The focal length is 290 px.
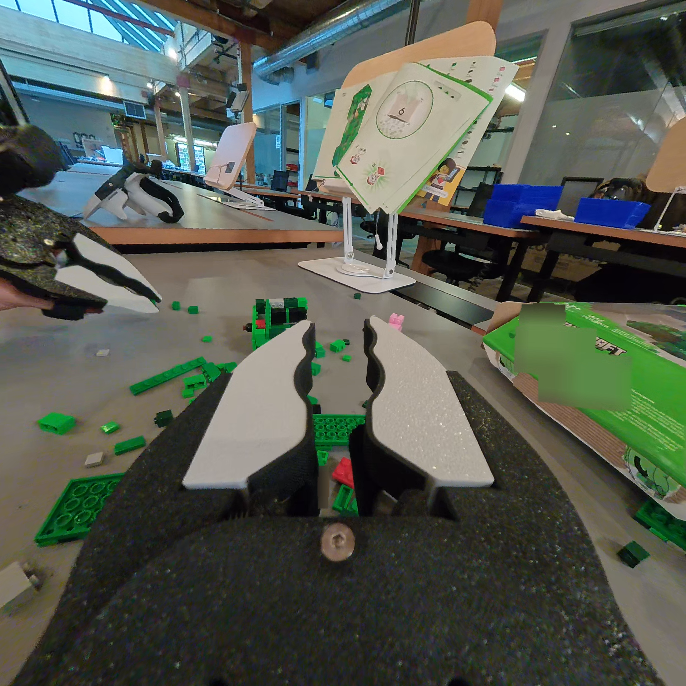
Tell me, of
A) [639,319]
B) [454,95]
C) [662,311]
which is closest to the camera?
[639,319]

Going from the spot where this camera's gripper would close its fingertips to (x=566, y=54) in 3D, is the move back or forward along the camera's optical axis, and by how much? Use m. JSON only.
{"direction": "forward", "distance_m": 2.710}

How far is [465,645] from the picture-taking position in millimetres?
39

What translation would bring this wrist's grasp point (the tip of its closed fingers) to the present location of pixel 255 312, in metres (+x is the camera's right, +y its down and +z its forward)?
(-0.096, -0.025, 0.176)

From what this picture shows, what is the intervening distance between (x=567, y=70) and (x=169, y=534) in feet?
15.18

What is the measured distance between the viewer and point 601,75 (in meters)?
2.77

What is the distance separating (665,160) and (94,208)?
1790mm

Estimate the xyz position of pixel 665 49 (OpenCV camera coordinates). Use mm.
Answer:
(2760, -2509, 2464)

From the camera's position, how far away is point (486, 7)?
2.08 metres

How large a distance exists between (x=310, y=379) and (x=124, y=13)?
8293 millimetres

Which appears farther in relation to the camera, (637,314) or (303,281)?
(303,281)

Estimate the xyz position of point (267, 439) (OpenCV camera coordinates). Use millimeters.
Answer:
(-19, 24, 72)

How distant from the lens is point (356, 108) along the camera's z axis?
1.805 ft

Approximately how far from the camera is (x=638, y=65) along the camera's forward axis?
2.59 m

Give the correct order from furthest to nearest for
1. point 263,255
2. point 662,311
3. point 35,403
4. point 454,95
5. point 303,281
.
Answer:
point 263,255 → point 303,281 → point 454,95 → point 662,311 → point 35,403

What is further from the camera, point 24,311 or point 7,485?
point 24,311

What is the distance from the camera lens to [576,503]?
0.623 ft

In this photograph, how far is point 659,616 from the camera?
140mm

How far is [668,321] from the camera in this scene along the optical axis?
0.30 metres

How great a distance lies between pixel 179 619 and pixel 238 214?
102.5 centimetres

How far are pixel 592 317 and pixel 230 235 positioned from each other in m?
0.68

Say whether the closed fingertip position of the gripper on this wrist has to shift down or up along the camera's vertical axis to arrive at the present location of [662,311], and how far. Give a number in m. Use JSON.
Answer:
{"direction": "up", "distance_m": 0.026}

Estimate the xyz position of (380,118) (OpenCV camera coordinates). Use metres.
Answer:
(0.057, -0.345, 0.442)

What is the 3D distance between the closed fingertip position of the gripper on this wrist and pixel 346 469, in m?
0.10

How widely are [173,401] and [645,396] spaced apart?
13.89 inches

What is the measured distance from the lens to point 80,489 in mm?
160
